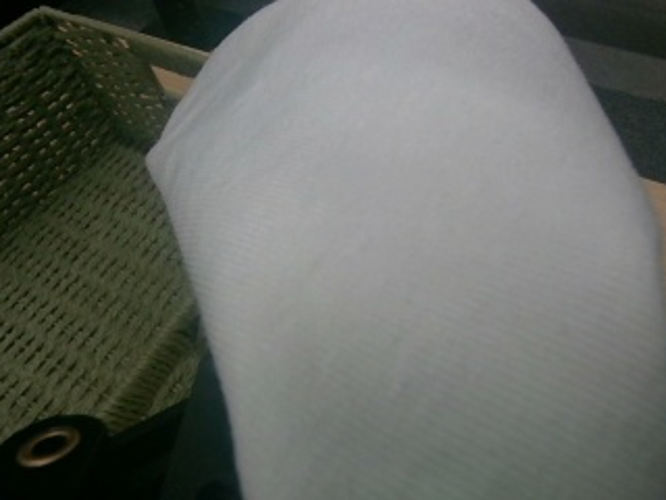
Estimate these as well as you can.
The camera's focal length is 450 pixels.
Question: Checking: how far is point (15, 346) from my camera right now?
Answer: Roughly 32.2cm

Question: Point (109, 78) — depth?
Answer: Roughly 36.4cm

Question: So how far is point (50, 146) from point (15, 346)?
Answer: Roughly 15.8cm

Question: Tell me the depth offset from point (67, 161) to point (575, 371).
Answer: Roughly -34.4cm

